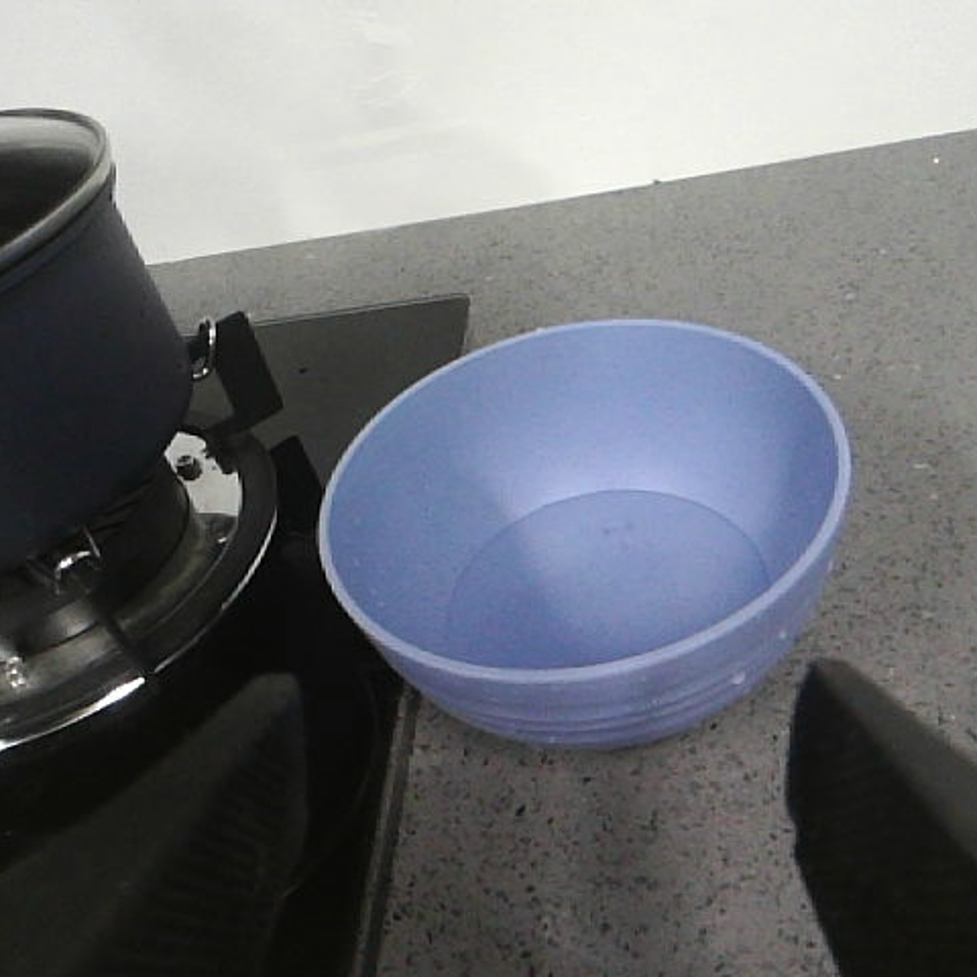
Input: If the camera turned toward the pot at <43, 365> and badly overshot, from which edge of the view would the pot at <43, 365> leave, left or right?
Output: right
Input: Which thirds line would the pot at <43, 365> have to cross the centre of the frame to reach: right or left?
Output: right
